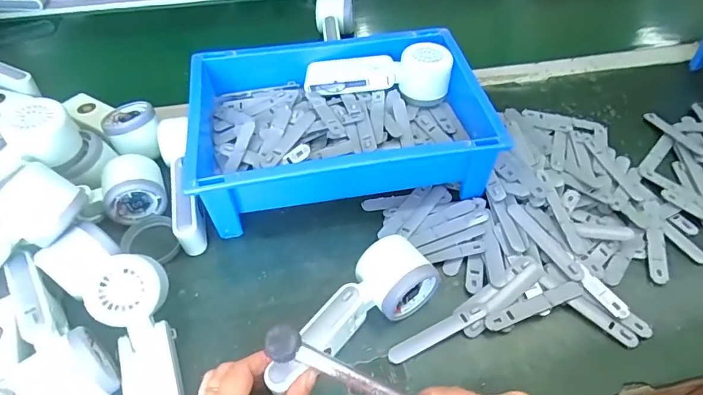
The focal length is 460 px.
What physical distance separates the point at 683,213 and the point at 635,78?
0.789ft

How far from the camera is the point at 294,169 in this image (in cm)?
44.7

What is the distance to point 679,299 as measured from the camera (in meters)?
0.414

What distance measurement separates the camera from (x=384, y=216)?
1.590 feet

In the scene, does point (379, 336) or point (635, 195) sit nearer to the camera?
point (379, 336)

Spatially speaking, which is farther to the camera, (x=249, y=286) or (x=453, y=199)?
(x=453, y=199)

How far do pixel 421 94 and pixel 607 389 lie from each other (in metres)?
0.343

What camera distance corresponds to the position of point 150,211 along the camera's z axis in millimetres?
483

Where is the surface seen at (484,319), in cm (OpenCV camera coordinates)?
(11.5, 10.6, 39.9)

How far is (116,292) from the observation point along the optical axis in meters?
0.374

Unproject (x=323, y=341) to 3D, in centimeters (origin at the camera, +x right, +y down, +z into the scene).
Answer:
(-2.3, 11.6, 36.9)

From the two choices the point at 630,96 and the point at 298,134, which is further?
the point at 630,96

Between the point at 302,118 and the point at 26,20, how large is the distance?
589 millimetres

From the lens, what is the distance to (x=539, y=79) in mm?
631

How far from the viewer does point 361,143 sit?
463 millimetres

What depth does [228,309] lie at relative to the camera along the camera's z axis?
16.70 inches

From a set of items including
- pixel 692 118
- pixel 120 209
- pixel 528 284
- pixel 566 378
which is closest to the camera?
pixel 566 378

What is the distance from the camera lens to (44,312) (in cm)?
37.4

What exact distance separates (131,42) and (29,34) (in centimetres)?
15.6

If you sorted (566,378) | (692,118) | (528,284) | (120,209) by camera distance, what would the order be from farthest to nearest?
1. (692,118)
2. (120,209)
3. (528,284)
4. (566,378)

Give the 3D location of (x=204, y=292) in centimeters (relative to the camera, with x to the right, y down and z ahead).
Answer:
(-13.9, 9.0, 43.4)

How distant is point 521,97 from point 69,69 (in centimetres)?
76.7

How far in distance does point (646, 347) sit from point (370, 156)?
291 mm
